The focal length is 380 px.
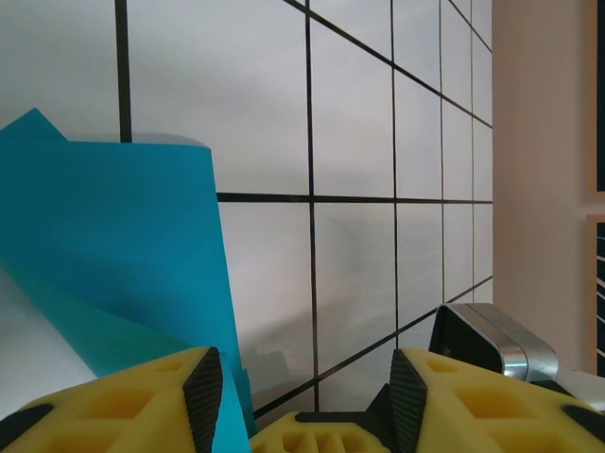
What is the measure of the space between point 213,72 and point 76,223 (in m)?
0.080

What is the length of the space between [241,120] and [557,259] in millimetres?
528

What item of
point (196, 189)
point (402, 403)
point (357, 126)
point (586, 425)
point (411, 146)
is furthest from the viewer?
point (411, 146)

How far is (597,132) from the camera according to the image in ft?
1.578

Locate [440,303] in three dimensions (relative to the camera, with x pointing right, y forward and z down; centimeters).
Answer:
(13.3, 35.5, 7.1)

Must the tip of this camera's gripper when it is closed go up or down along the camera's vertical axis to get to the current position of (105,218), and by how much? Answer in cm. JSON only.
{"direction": "up", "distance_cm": 3.8}

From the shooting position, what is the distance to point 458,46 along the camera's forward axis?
15.38 inches

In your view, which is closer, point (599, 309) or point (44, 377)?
point (44, 377)

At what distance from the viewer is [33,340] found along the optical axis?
0.106 m

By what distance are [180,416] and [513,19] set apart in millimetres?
655

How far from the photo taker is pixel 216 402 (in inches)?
3.67

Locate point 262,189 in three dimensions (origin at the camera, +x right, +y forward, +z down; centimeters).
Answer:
(-1.8, 17.5, -1.8)

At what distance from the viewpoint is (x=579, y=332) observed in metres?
0.508

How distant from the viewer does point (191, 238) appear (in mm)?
145

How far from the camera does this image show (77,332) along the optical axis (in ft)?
0.375

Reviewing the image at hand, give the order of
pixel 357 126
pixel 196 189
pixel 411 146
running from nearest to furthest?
1. pixel 196 189
2. pixel 357 126
3. pixel 411 146

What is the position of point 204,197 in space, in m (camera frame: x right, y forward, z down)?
(-0.038, 0.149, -0.012)

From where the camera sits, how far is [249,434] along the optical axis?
0.546 ft

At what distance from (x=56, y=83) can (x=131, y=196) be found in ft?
0.129

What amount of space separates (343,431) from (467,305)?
0.074m

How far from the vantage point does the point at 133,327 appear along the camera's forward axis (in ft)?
0.417

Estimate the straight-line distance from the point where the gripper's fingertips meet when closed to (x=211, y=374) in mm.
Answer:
23

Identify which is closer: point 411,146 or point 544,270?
point 411,146

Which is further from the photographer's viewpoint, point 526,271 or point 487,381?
point 526,271

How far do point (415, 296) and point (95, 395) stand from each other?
0.275m

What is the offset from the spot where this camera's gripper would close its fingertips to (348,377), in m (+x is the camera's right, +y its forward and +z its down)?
(0.028, 0.138, 0.059)

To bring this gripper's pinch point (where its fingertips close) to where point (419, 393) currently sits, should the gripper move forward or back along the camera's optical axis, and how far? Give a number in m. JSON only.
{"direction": "back", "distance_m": 0.020}
